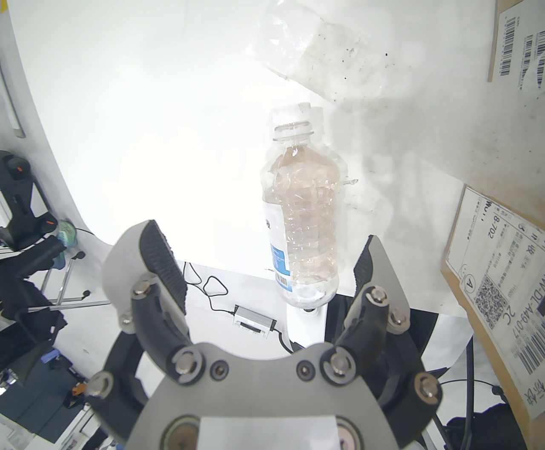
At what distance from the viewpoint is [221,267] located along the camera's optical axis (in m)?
0.305

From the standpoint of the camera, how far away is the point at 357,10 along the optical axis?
13.2cm

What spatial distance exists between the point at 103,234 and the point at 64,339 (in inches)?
162.99

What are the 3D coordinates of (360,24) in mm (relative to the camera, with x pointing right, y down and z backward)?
(69, -147, -136)

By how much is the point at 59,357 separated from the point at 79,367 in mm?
378

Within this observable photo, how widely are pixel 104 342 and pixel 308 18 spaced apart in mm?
3398

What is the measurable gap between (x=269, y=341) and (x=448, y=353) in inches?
40.88

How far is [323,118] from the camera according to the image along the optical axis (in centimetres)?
17.4

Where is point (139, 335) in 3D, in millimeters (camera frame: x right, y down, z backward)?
(-44, 38, -69)

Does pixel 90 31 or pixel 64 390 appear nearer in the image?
pixel 90 31

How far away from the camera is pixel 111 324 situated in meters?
2.072

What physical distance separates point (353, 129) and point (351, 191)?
56 mm

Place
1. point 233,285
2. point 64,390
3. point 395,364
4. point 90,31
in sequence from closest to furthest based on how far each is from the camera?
point 395,364, point 90,31, point 233,285, point 64,390

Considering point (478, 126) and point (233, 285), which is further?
point (233, 285)

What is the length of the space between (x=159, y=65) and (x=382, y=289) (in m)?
0.262

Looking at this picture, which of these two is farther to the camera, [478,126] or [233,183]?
[233,183]

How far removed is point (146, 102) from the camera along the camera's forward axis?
212 millimetres

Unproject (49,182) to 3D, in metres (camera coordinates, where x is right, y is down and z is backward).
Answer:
(-1.559, -0.323, -1.362)

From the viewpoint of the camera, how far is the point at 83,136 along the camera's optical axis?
0.260 meters

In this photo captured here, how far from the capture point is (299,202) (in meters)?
0.159

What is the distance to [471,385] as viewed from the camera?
0.720 metres

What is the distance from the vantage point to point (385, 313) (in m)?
0.076

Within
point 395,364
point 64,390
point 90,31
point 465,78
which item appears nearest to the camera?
point 395,364
